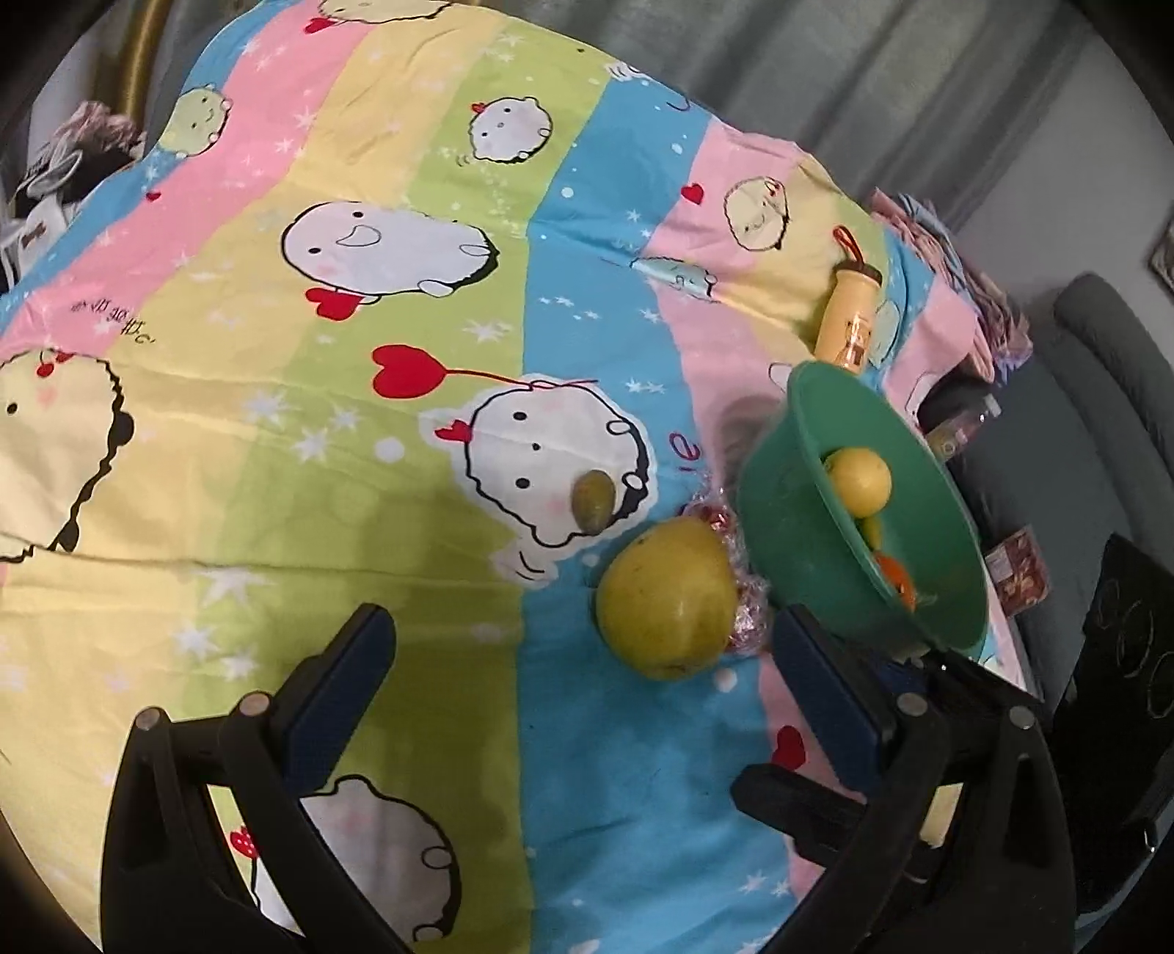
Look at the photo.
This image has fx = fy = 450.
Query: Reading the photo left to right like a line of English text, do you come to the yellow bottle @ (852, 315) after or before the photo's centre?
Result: after
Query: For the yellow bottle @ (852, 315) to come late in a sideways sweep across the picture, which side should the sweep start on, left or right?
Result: left
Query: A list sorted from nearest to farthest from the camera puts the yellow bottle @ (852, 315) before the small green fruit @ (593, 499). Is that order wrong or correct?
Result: wrong
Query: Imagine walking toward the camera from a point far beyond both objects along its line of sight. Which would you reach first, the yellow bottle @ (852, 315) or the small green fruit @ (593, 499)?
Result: the yellow bottle
